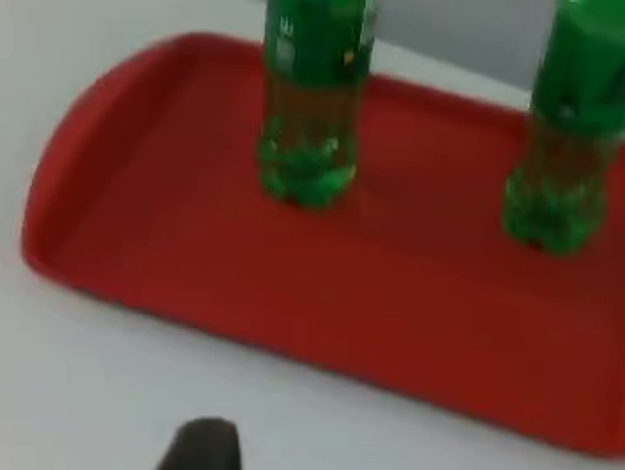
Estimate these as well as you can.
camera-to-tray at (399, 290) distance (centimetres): 60.7
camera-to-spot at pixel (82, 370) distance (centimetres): 54.9
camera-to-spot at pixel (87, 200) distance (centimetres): 63.0
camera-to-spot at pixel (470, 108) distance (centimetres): 73.3
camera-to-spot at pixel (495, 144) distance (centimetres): 71.6
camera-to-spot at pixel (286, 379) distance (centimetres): 55.7
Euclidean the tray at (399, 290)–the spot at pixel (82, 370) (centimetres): 18.0
